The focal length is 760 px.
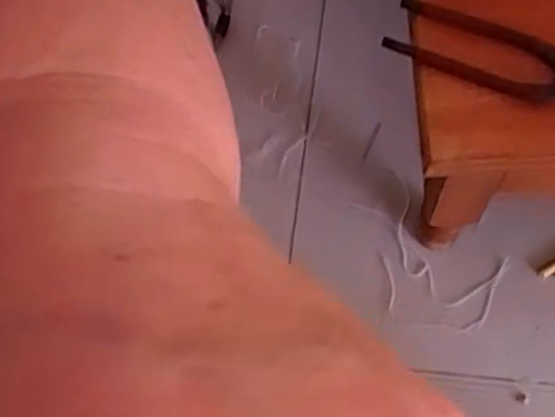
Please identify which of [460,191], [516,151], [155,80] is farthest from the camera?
[460,191]

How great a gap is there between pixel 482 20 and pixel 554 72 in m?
0.058

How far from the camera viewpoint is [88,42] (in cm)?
12.3

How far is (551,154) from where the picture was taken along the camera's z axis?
1.539ft

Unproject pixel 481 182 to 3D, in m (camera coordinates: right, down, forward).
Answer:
(0.141, -0.018, 0.513)

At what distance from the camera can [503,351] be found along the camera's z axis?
0.700 metres

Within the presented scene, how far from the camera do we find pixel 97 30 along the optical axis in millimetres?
126

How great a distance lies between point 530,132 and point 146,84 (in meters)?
0.394

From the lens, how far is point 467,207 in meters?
0.561

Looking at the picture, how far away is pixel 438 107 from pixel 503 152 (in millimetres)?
55

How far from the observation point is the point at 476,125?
490 mm

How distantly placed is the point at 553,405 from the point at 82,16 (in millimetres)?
606

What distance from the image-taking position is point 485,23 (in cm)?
49.2

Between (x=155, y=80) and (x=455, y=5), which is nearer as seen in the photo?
(x=155, y=80)

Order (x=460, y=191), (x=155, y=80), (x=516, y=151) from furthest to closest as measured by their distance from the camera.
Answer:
(x=460, y=191) > (x=516, y=151) > (x=155, y=80)

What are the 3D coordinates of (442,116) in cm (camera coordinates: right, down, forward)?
(10.9, -6.1, 49.8)

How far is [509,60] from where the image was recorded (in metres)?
0.486

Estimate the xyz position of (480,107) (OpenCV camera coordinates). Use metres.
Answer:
(0.134, -0.067, 0.491)

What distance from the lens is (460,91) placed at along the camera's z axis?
0.494 m

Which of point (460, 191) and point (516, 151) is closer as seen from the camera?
point (516, 151)

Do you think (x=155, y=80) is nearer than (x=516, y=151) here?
Yes

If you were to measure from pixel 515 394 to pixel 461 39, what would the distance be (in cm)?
31.9

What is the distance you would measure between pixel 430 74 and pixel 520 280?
11.32 inches
